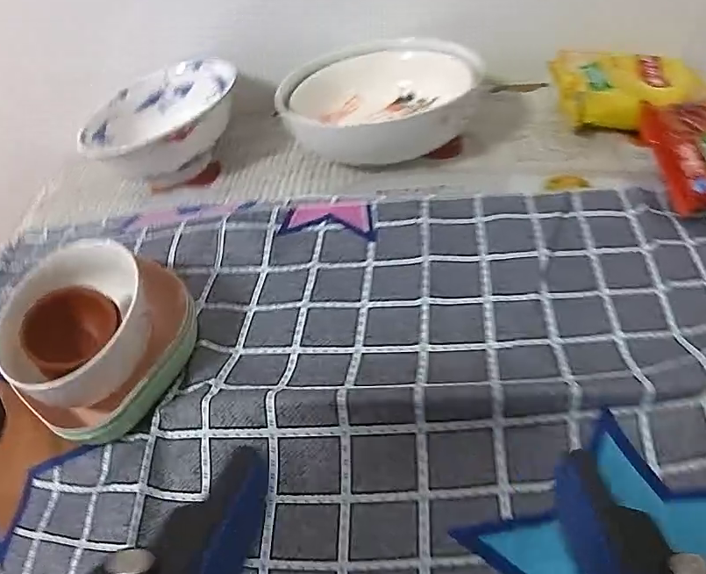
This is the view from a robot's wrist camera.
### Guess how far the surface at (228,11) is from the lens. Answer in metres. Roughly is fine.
0.55

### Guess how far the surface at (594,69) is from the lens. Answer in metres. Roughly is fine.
0.46

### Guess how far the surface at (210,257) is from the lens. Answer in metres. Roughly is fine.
0.44

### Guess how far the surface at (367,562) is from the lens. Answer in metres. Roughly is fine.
0.25

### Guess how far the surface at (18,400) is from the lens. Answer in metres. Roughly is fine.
0.36

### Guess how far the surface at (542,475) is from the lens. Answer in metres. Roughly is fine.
0.27

